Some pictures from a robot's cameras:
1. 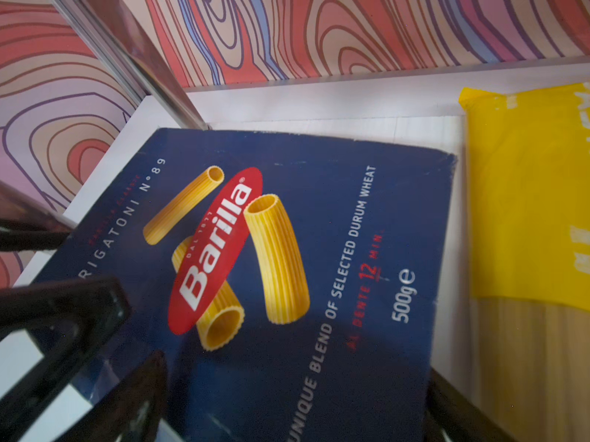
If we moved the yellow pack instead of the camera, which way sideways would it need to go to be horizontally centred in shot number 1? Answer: Left
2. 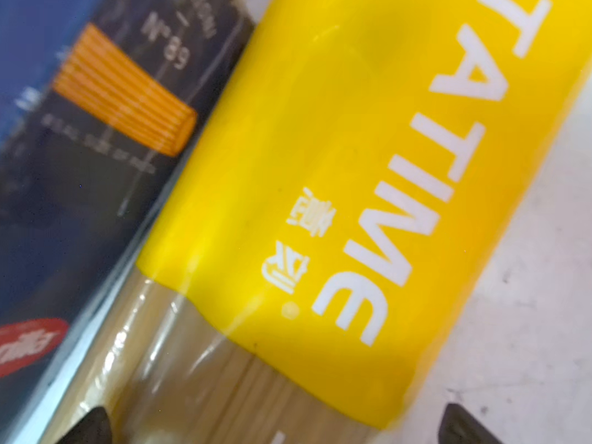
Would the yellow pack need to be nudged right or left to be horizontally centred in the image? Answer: Left
